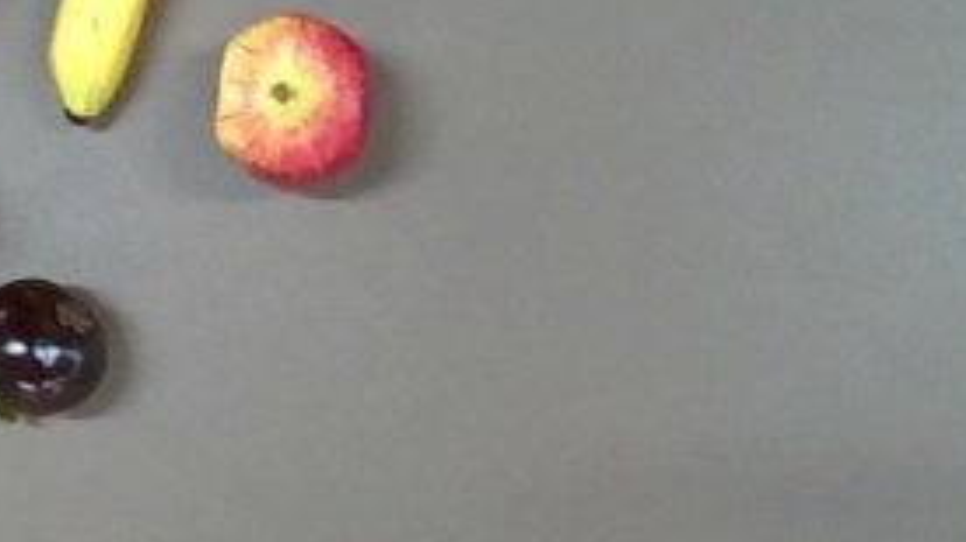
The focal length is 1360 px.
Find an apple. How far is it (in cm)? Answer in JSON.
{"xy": [292, 71], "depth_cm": 54.3}
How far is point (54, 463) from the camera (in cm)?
63.7
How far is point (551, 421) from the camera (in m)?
0.62
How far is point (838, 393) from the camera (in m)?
0.60
